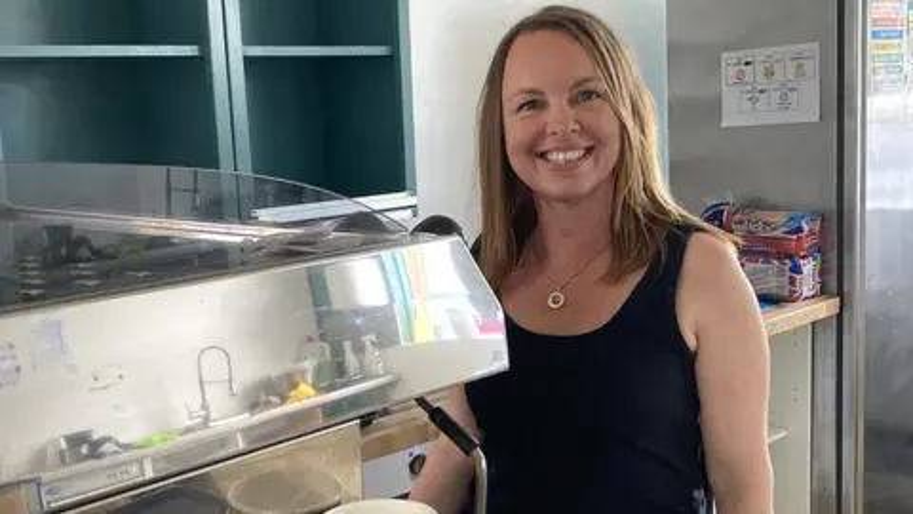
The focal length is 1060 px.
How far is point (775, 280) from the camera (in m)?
2.42
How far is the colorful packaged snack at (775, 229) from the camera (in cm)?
245.3
